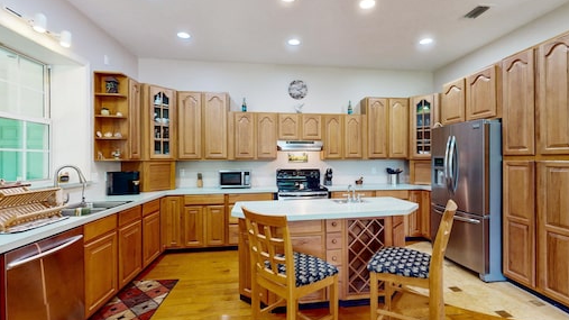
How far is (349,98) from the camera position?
5.02m

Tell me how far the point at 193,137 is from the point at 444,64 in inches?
175

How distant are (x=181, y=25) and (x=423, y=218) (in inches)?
176

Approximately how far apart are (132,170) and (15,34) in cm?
206

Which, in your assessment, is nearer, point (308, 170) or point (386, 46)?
point (386, 46)

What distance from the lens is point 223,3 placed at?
294cm

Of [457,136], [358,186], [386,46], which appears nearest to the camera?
[457,136]

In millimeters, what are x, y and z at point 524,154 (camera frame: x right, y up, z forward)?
(2376, 56, 2602)

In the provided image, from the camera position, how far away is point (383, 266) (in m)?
1.92

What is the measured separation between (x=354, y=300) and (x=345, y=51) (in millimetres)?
3379

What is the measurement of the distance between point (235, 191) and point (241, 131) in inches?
37.6

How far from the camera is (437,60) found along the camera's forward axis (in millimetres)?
4513

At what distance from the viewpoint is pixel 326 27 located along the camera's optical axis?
11.2ft

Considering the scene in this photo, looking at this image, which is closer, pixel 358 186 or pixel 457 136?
pixel 457 136

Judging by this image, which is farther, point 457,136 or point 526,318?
point 457,136

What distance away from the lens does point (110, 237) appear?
2714 mm

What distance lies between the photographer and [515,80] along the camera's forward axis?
8.73 ft

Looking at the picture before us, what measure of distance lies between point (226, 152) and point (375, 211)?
2858 mm

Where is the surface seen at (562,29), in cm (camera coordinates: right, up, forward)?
(297, 139, 277)

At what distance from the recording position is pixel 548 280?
238cm

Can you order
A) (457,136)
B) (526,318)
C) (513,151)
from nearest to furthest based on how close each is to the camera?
(526,318) → (513,151) → (457,136)

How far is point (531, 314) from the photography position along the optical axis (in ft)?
7.53

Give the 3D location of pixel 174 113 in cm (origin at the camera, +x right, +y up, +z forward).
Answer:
(-166, 70, 438)
